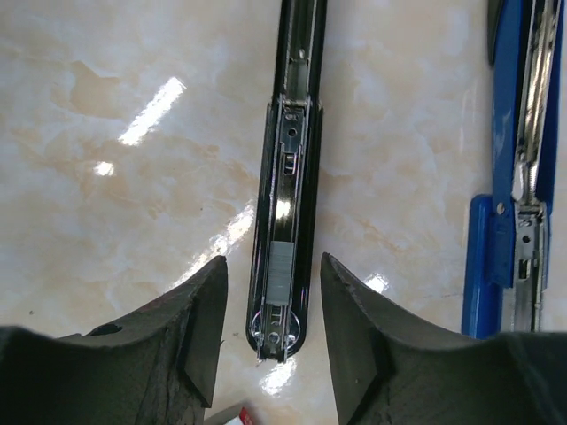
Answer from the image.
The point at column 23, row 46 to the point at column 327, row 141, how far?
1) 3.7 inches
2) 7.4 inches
2
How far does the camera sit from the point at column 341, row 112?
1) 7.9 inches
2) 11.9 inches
1
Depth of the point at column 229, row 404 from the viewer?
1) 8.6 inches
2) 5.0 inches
1
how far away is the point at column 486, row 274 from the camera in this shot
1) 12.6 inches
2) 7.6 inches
2
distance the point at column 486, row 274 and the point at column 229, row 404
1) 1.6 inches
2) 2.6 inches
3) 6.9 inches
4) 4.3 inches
3
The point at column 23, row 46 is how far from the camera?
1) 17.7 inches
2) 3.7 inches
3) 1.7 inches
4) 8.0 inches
4
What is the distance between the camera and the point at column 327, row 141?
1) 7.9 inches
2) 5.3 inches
1
